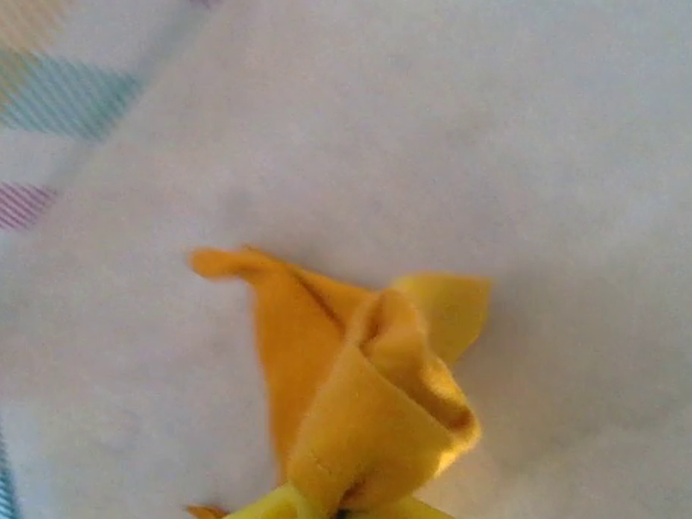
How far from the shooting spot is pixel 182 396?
0.461 meters

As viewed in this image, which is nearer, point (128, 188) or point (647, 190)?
point (647, 190)

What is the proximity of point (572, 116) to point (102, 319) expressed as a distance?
432 mm

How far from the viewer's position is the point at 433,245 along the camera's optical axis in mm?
315

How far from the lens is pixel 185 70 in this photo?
1.436ft

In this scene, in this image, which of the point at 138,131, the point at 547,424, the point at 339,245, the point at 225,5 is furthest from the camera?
the point at 138,131

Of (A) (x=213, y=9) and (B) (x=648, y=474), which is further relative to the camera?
(A) (x=213, y=9)

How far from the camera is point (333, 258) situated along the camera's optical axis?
358mm

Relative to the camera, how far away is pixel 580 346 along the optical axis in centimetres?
26.9

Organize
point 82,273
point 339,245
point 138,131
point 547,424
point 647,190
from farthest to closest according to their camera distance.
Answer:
1. point 82,273
2. point 138,131
3. point 339,245
4. point 547,424
5. point 647,190

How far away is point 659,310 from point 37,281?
22.90 inches

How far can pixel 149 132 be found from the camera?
1.545ft

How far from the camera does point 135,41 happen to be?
0.441 metres

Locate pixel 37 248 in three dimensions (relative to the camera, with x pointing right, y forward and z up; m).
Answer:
(-0.321, 0.608, 0.012)

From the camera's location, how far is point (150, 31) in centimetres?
43.7

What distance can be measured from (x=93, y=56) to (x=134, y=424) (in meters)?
0.301

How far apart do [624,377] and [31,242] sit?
1.911 feet

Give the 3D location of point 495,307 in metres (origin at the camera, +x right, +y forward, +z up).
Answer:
(0.073, 0.294, -0.024)

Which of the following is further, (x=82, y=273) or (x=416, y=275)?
(x=82, y=273)

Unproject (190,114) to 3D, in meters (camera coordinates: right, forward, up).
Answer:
(-0.113, 0.436, 0.105)

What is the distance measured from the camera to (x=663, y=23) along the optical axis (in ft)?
0.804

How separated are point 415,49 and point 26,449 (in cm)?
62.2
